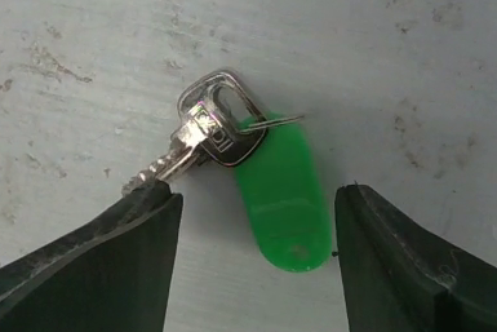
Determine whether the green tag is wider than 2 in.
Nope.

